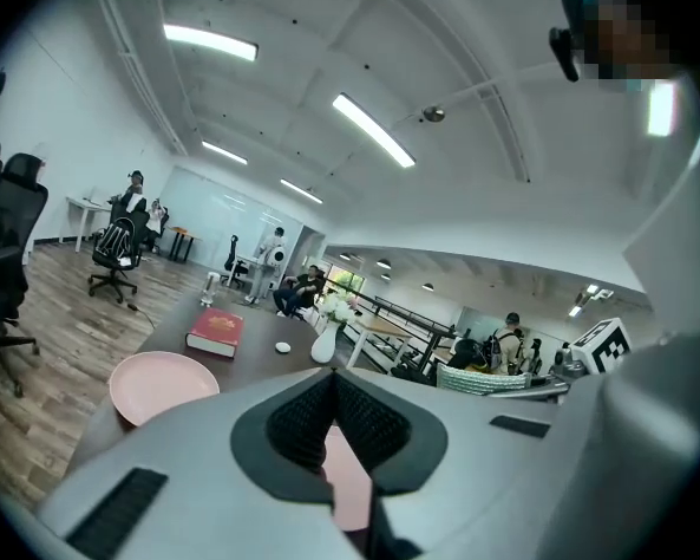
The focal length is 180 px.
### Is the spot at pixel [437, 145] set back farther from the camera than the spot at pixel [248, 280]?
No.

### Is the spot at pixel [391, 125] set back farther from the camera than the spot at pixel [494, 278]?
No.

### Is the spot at pixel [275, 358] set back farther from the camera than the spot at pixel [182, 269]?
No.

### Next, the distance between the spot at pixel [182, 269] and the spot at pixel [359, 349]. Answer in m.
3.82

